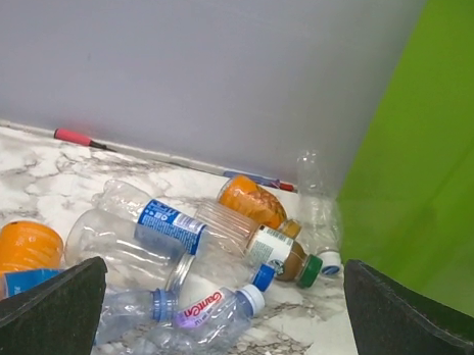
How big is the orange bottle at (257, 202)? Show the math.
Physical span: about 11.3 cm
Edge pixels: (224, 185), (298, 223)
Span in the image = sqrt((298 - 224)^2 + (223 - 185)^2) = 83 px
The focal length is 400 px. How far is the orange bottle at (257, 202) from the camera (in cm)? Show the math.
Distance from the camera = focal length * physical span / span in the image = 400 * 11.3 / 83 = 54.5 cm
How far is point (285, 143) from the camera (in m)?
0.652
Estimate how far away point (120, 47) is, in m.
0.557
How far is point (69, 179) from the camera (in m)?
0.555
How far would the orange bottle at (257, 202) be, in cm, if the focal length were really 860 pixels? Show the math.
Distance from the camera = focal length * physical span / span in the image = 860 * 11.3 / 83 = 117.1 cm
